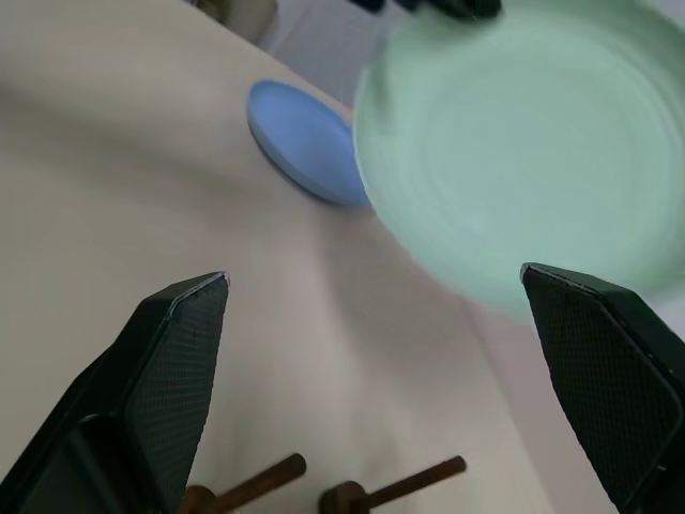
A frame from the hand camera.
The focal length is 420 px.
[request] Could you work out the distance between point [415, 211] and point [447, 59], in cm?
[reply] About 9.1 cm.
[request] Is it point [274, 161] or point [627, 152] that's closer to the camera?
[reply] Point [627, 152].
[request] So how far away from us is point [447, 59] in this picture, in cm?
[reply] About 24.3 cm.
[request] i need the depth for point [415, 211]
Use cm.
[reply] About 24.1 cm.
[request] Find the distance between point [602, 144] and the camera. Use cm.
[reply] About 23.0 cm.
